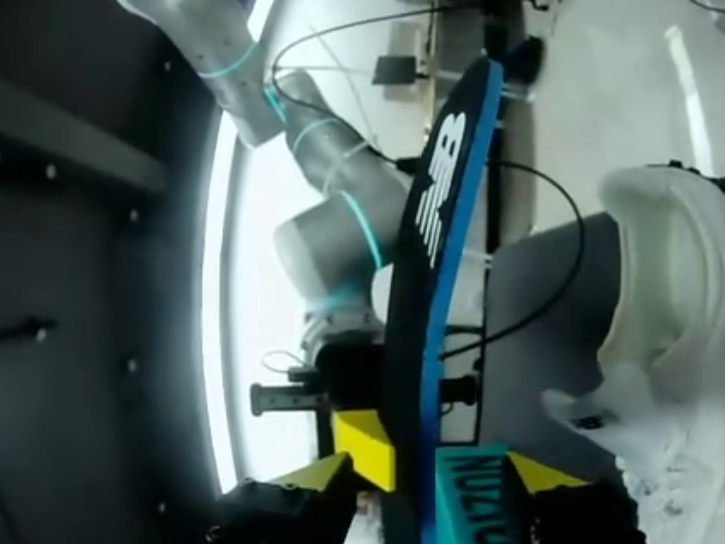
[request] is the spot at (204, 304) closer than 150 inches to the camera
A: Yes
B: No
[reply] A
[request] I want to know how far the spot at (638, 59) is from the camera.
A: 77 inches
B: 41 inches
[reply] B
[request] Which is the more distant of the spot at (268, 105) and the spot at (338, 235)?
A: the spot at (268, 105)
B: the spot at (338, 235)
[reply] A
